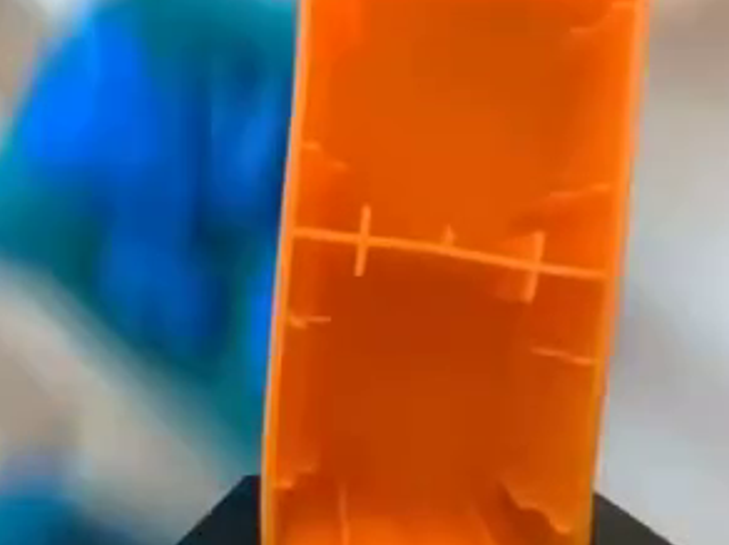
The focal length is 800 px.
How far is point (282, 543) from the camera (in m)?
0.08
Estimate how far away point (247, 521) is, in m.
0.09
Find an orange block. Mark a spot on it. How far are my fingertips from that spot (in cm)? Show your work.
Where the fingertips would meet: at (380, 507), depth ≈ 10.9 cm
Orange block: at (471, 51), depth ≈ 9.1 cm
Ahead = object depth - fingertip depth = 9.1 - 10.9 = -1.8 cm
Right of the fingertips ≈ 0.9 cm
Down from the fingertips ≈ -5.5 cm
Distance = sqrt(ahead^2 + right^2 + down^2) = sqrt((-1.8)^2 + 0.9^2 + (-5.5)^2) = 5.9 cm
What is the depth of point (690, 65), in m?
0.27
